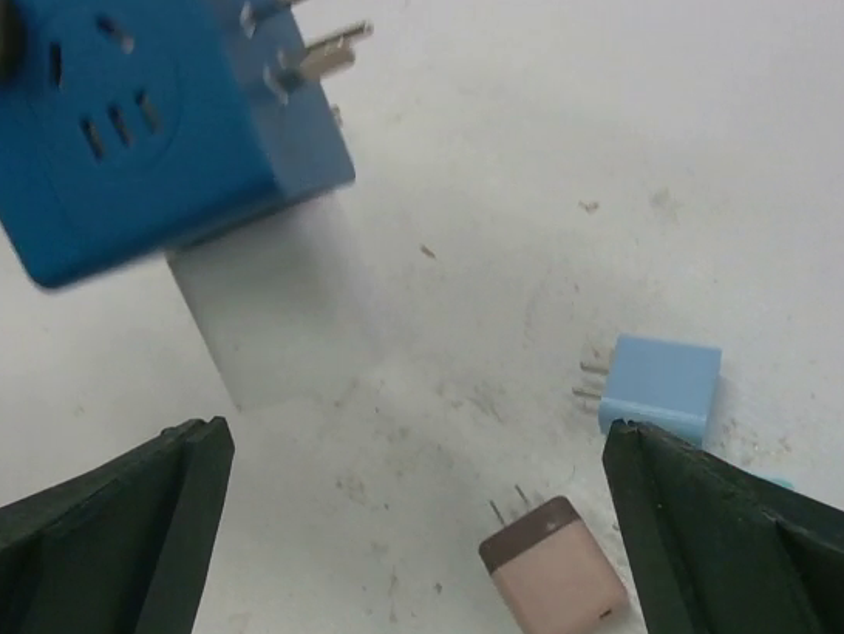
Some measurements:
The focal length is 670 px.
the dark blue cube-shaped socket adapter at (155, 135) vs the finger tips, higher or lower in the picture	higher
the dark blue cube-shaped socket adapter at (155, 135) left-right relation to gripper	left
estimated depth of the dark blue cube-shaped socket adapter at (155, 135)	121 mm
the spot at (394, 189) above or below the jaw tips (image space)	above
